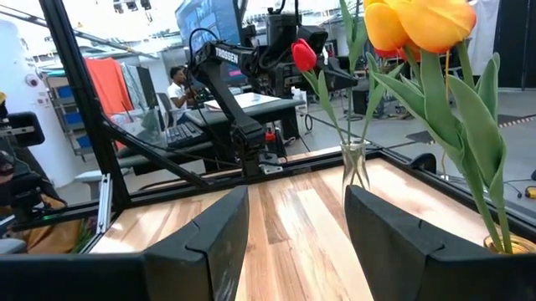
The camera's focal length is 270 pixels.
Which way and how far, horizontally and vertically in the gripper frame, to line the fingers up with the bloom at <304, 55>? right by 4.0 cm; up by 4.7 cm
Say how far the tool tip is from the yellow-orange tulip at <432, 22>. about 13.4 cm
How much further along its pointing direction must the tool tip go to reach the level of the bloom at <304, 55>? about 36.3 cm
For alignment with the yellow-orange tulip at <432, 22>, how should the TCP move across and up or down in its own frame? right by 8.3 cm; up by 7.1 cm
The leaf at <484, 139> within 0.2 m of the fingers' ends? yes
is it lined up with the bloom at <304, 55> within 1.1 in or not no
